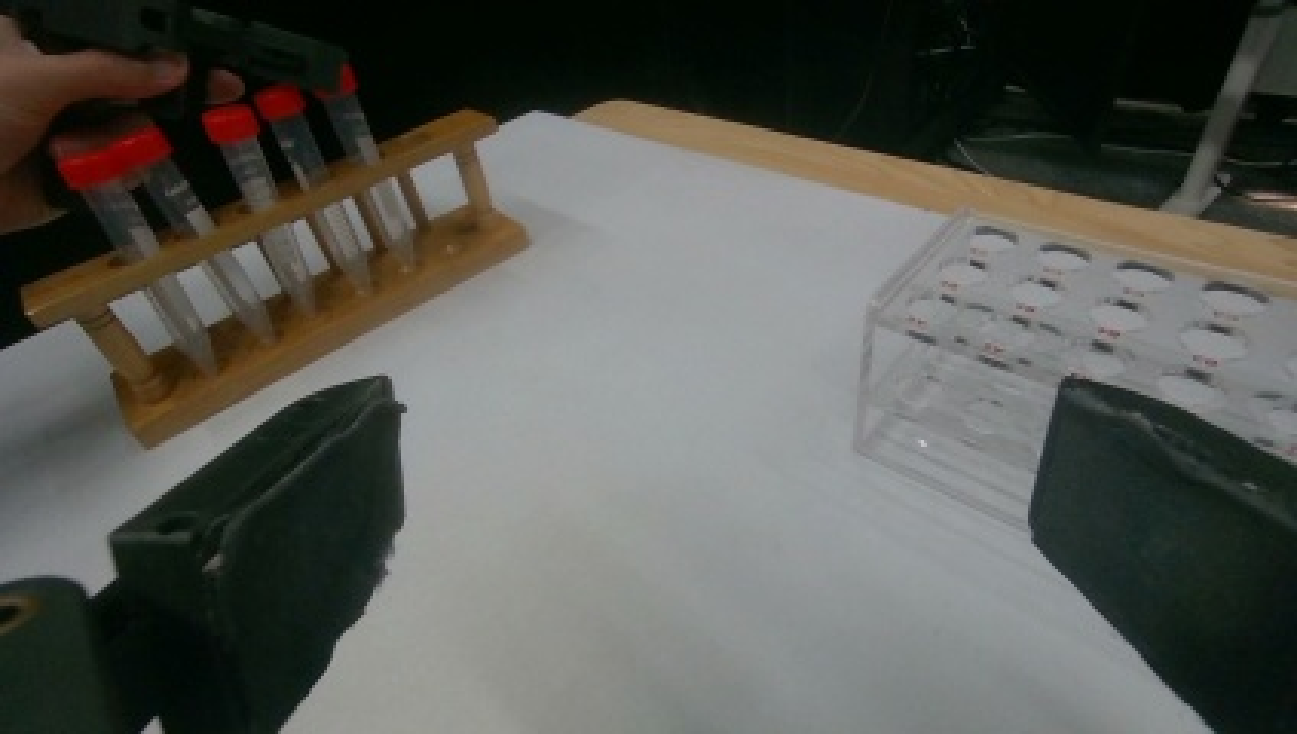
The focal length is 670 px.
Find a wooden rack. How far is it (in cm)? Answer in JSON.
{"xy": [169, 396], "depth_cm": 34.4}
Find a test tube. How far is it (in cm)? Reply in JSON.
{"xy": [230, 126], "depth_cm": 30.4}
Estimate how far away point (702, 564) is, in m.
0.240
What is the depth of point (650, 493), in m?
0.267
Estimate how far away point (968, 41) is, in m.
1.686
